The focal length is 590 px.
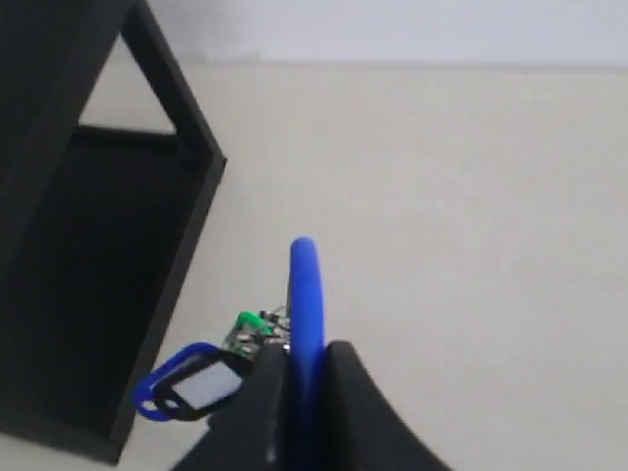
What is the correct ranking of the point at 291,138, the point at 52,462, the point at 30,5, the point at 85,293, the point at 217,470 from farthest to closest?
1. the point at 291,138
2. the point at 85,293
3. the point at 52,462
4. the point at 30,5
5. the point at 217,470

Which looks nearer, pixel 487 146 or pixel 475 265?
pixel 475 265

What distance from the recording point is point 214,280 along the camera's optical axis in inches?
16.32

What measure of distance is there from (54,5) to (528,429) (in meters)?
0.34

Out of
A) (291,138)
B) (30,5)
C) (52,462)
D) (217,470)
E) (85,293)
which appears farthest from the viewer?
(291,138)

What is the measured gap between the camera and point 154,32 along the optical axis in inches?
13.31

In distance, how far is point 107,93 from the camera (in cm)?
52.1

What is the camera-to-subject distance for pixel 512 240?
387 millimetres

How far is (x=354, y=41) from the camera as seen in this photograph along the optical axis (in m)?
0.46

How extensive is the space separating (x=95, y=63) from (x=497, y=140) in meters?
0.27

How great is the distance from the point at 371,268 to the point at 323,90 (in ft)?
0.54

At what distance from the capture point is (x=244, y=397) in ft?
0.30

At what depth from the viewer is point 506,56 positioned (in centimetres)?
44.0

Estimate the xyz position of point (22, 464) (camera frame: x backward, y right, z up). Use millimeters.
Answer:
(-377, -185, -145)

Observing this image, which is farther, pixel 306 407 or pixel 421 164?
pixel 421 164

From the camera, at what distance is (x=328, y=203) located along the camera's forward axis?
1.400ft

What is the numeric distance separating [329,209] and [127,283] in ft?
0.49

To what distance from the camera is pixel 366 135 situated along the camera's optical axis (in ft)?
1.47

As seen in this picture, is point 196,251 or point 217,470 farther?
point 196,251

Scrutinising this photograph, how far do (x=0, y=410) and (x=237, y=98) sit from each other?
304 mm

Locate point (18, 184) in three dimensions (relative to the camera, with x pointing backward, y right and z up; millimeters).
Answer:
(-251, -126, 22)

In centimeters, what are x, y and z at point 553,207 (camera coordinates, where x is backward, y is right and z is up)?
(-39.3, 15.8, 1.9)

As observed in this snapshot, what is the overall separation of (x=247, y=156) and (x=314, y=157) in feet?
0.18
